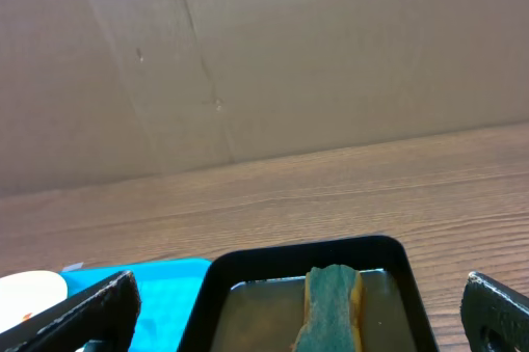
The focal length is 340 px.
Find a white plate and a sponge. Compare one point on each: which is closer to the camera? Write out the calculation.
White plate: at (21, 295), depth ≈ 39.5 cm
Sponge: at (327, 336), depth ≈ 25.2 cm
Comparison: 25.2 < 39.5
Answer: sponge
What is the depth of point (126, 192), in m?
0.620
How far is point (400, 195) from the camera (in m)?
0.456
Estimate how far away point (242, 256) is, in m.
0.339
